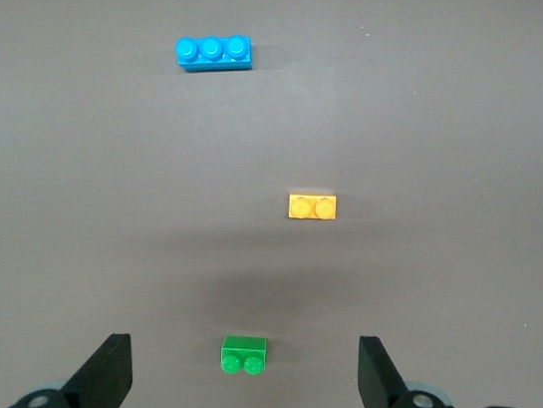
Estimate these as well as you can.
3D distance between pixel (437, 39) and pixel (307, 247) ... 34.0 cm
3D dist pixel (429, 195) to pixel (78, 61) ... 52.8 cm
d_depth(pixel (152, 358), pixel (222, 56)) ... 9.8 cm
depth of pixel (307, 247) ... 56.3 cm
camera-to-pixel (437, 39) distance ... 52.1 cm
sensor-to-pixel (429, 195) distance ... 55.1 cm
